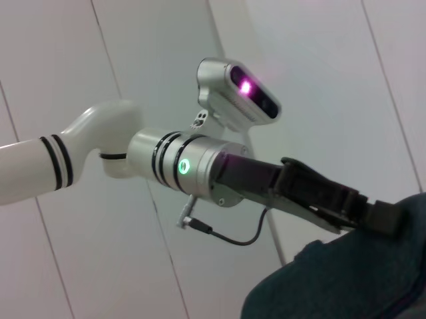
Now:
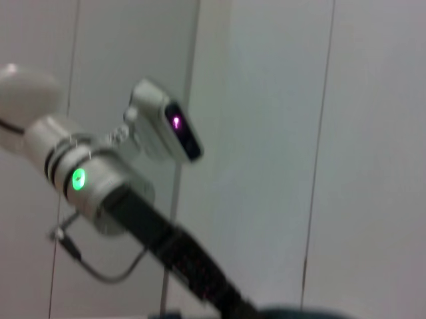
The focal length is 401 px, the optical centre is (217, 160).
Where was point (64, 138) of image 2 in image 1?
[158, 142]
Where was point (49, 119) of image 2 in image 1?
[139, 134]
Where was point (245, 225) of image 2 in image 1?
[342, 180]
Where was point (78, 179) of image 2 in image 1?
[183, 166]
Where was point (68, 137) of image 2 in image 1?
[161, 140]
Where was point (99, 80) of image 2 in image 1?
[155, 114]
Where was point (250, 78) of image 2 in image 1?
[288, 45]
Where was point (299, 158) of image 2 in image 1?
[368, 91]
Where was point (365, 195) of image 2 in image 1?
out of view
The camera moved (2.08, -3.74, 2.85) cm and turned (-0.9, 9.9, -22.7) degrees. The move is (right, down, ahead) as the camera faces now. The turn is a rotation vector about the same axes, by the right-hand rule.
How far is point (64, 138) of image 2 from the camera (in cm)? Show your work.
In image 1: (158, 142)
Lens distortion: small
With the camera's turn undone = (158, 142) rotated by (0.9, -9.9, 22.7) degrees = (100, 99)
Shift in y = 99 − 138 = -39 px
Pixels from centre = 99 − 160 = -61 px
Depth = (focal length × move down − pixels from centre × move ahead) ÷ shift = (401 × (-3.74) − (-61) × 2.85) ÷ (-39) = (-1499.74 − (-173.85)) ÷ (-39) = -1325.89 ÷ (-39) = 34.0 cm
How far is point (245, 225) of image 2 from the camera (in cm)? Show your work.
In image 1: (342, 180)
Lens distortion: small
With the camera's turn undone = (342, 180) rotated by (0.9, -9.9, 22.7) degrees = (255, 205)
Shift in y = 205 − 225 = -20 px
Pixels from centre = 205 − 160 = 45 px
Depth = (focal length × move down − pixels from centre × move ahead) ÷ shift = (401 × (-3.74) − 45 × 2.85) ÷ (-20) = (-1499.74 − 128.25) ÷ (-20) = -1627.99 ÷ (-20) = 81.4 cm
